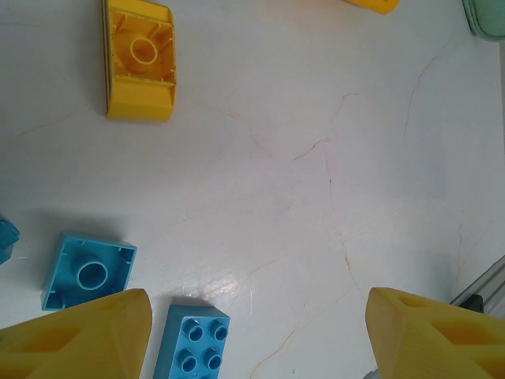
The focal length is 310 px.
<question>Using only one horizontal arrow key, which one, left or right, walks a crosshair from the light blue lego at 91,268 onto the light-blue plastic brick at 9,233? Format: JSON</question>
<answer>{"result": "left"}</answer>
<question>Does moving the light blue lego at 91,268 to the image centre require increasing its x-coordinate? Format: JSON</question>
<answer>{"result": "yes"}</answer>
<question>If the photo were rotated a quarter turn clockwise, would the light-blue plastic brick at 9,233 end up nearer the bottom or top? Format: JSON</question>
<answer>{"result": "top"}</answer>
